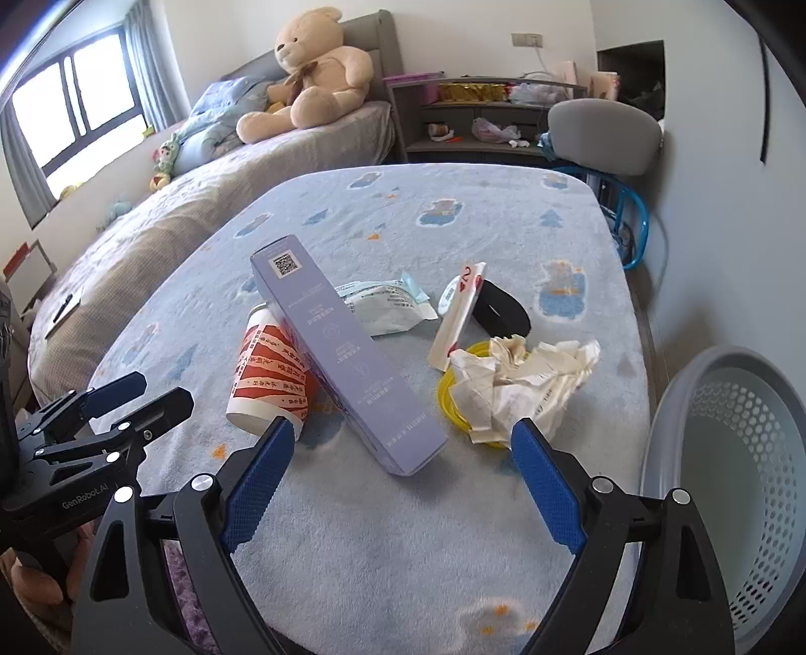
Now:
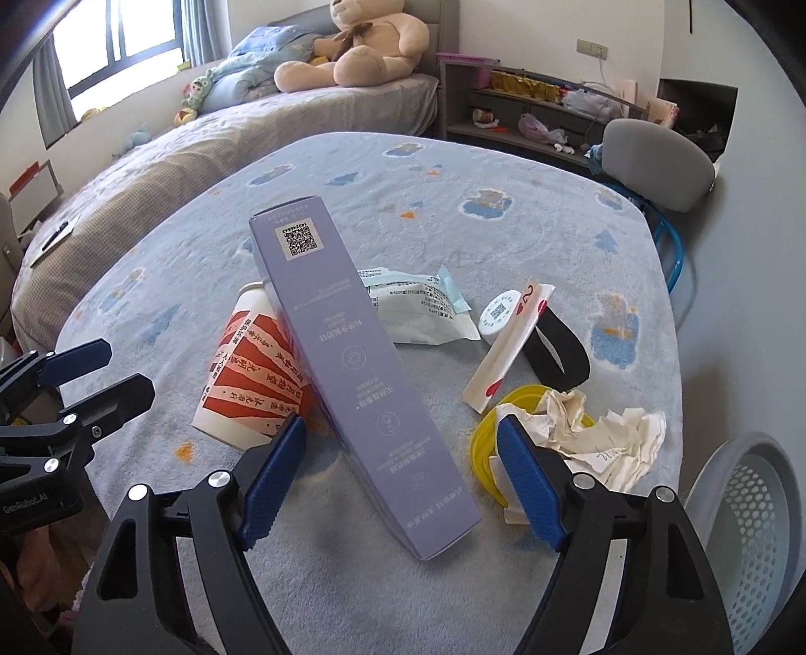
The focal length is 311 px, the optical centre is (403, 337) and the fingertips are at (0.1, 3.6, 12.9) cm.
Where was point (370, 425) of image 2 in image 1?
[350, 372]
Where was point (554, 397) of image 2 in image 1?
[497, 341]
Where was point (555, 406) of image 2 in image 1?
[498, 348]
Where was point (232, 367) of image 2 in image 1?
[252, 364]
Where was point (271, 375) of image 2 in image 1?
[280, 364]
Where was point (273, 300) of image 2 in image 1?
[275, 312]
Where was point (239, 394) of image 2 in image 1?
[259, 381]
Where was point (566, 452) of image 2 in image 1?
[511, 379]
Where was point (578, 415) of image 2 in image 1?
[519, 353]
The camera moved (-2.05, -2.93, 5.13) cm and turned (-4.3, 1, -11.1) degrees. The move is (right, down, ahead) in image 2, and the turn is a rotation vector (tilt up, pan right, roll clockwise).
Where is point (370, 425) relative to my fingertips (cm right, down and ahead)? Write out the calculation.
In image 1: (350, 372)
Lens distortion: small
With the camera's turn undone = (350, 372) rotated by (4.3, -1, 11.1) degrees = (341, 337)
Parallax in y = 337 − 425 = -88 px
Pixels from centre = 337 − 337 = 0 px
Depth = (focal length × move down − pixels from centre × move ahead) / parallax = (311 × (-2.93) − 0 × 5.13) / (-88) = (-911.23 − 0) / (-88) = -911.23 / (-88) = 10.4 cm
Right of the camera = (x − centre x) × depth / focal length = (370 − 403) × 10.4 / 311 = -1.1 cm
Down from the camera = (y − centre y) × depth / focal length = (425 − 337) × 10.4 / 311 = 2.9 cm
Offset = (right, down, depth) − fingertips = (-1.1, 2.9, 10.4) − (0.1, 3.6, 12.9) = (-1.2, -0.7, -2.5) cm
Between the fingers? maybe
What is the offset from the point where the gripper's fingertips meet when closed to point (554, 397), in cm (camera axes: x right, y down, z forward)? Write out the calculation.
In image 1: (497, 341)
Lens distortion: too large to triangulate
Depth ≈ 13.4 cm
Right of the camera ≈ 7.2 cm
Down from the camera ≈ 2.9 cm
Offset = (right, down, depth) − fingertips = (7.2, 2.9, 13.4) − (0.1, 3.6, 12.9) = (7.1, -0.7, 0.5) cm
Between the fingers? no
